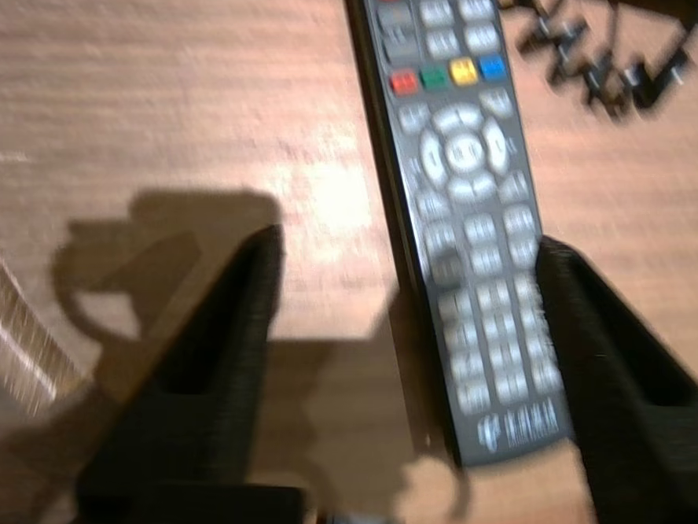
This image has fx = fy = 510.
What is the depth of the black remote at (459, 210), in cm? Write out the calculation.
Real span: about 5.0 cm
Opposite edges: (397, 223), (534, 195)
Span in the image = sqrt((534 - 397)^2 + (223 - 195)^2) = 140 px
Distance = focal length * real span / span in the image = 510 * 5.0 / 140 = 18.2 cm
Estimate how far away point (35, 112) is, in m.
0.167
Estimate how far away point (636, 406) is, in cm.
7.4
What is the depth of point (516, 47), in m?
0.197
